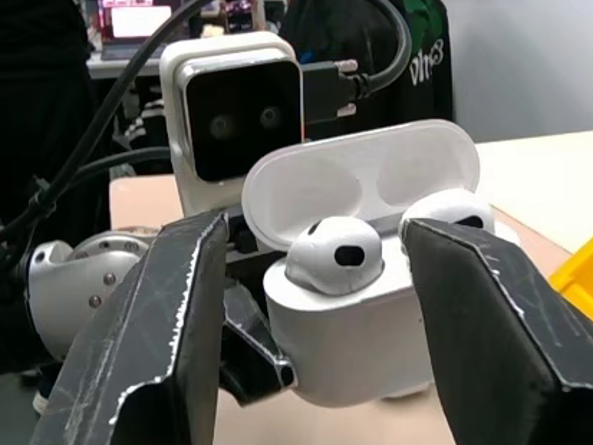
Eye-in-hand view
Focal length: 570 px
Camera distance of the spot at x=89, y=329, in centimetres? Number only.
7
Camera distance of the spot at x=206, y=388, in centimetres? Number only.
7
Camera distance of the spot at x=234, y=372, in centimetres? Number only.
15
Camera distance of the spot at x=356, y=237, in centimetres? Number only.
13
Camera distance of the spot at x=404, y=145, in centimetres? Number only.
15
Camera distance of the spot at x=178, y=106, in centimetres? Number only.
18
